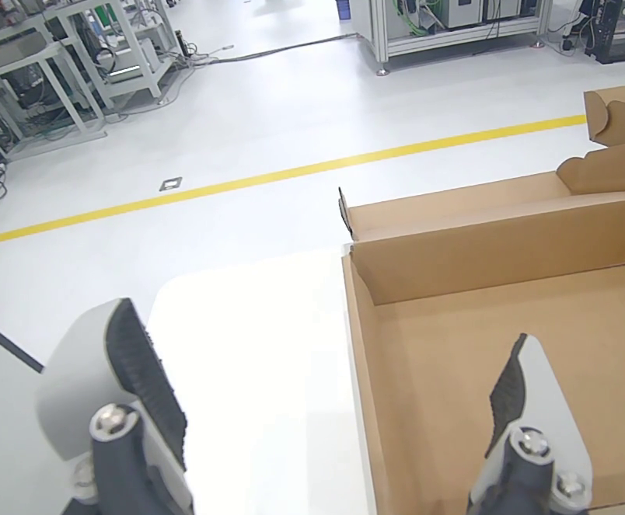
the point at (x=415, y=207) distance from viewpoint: 0.54 m
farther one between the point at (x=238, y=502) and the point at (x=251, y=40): the point at (x=251, y=40)
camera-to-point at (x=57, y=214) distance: 2.29 m
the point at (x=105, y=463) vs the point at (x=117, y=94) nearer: the point at (x=105, y=463)
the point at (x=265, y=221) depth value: 1.79 m
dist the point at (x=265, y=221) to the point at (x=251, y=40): 3.25 m
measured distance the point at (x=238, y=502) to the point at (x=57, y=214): 2.57 m
